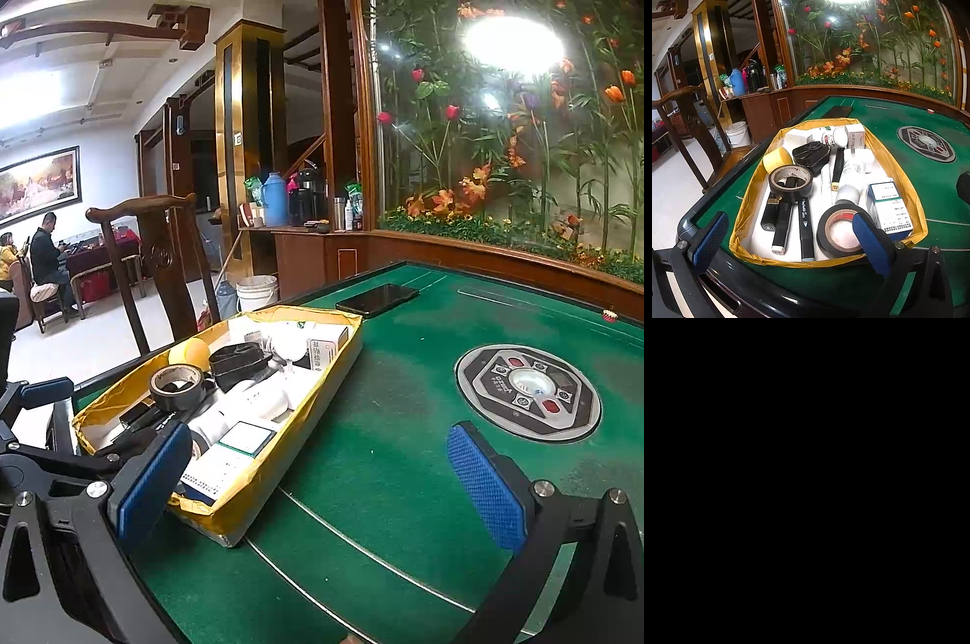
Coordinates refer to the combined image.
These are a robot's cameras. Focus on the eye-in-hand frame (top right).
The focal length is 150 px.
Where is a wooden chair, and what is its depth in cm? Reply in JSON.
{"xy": [687, 117], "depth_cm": 59.6}
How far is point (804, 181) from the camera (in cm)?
20.8
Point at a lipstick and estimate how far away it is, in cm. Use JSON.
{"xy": [768, 217], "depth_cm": 16.8}
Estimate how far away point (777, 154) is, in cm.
22.3
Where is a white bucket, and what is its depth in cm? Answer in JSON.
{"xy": [737, 133], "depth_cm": 182.3}
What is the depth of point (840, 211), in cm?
14.8
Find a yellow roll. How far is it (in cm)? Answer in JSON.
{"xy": [777, 159], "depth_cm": 22.1}
